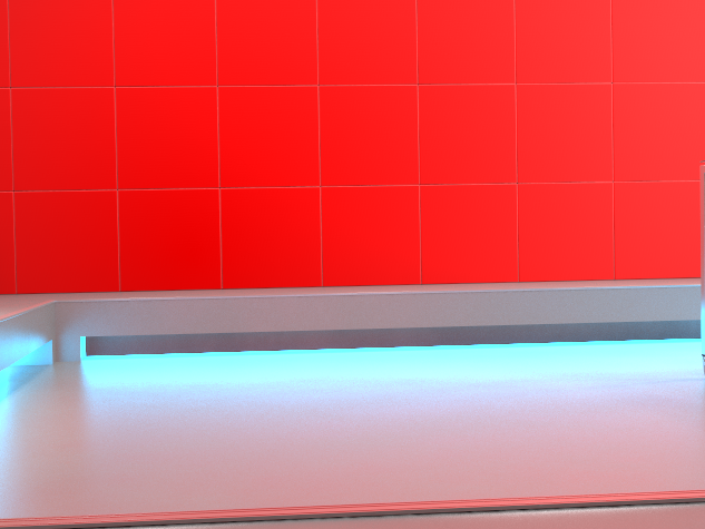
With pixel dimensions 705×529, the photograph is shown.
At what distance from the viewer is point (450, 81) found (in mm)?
5016

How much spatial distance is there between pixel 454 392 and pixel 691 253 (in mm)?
2703

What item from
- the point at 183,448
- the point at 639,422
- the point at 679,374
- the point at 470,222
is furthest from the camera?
the point at 470,222

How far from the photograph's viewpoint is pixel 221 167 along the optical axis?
4832 millimetres

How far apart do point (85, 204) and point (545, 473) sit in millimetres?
3351

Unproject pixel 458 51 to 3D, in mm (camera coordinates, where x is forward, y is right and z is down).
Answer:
(5018, 524, -1063)

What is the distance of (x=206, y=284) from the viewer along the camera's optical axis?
483cm

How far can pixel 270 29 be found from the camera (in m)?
4.86

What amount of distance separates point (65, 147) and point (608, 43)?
2.77m

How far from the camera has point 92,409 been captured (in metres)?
2.71

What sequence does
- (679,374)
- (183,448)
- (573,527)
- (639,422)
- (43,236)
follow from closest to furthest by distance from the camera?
(573,527)
(183,448)
(639,422)
(679,374)
(43,236)

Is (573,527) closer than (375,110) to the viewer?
Yes

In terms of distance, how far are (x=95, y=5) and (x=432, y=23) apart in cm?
167

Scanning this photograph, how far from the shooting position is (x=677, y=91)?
17.1 ft

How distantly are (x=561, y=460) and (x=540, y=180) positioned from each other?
323 cm

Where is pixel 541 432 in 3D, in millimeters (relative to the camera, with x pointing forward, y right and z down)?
(2321, 435, 389)

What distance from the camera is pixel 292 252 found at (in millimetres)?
4896

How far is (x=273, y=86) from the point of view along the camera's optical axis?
4.87 metres

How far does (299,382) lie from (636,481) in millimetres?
1560

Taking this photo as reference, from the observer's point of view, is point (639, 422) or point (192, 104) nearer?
point (639, 422)

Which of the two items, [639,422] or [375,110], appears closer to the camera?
[639,422]

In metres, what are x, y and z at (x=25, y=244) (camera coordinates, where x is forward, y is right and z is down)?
(4.68, -1.59, -0.10)

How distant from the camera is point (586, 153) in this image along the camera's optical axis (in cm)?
513
